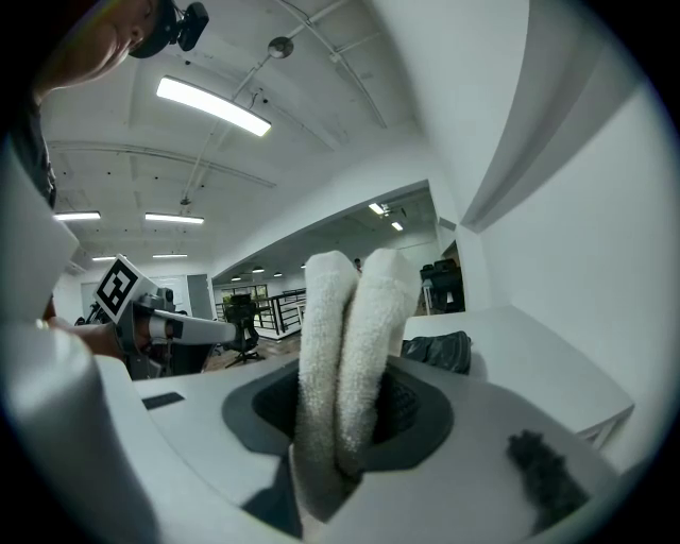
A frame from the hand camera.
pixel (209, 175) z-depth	2.37 m
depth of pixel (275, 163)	2.48 m
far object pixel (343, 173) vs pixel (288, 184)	pixel (288, 184)
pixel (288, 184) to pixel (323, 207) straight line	1.17 m
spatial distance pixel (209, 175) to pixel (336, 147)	2.59 m
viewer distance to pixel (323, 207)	2.45 m
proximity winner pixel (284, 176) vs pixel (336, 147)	pixel (336, 147)
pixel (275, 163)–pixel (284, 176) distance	0.43 m
